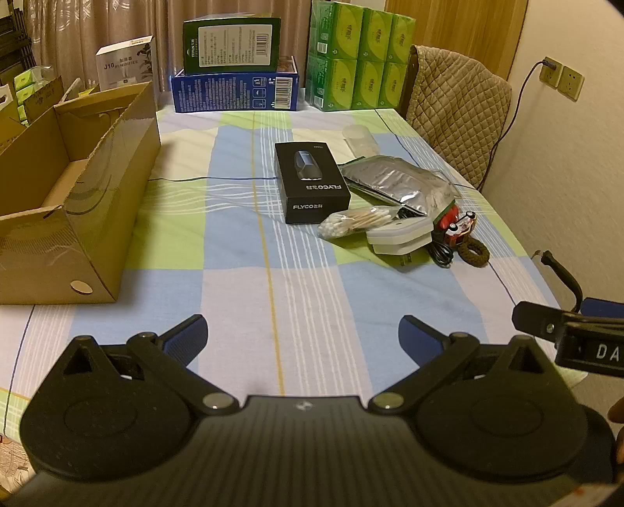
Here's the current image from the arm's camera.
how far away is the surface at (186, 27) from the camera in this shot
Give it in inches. 16.7
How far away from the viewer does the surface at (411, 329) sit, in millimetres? 116
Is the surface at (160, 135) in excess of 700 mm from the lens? no
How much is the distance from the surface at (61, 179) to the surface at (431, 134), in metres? 0.948
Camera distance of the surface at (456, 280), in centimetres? 31.7
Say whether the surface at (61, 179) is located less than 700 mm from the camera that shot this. yes
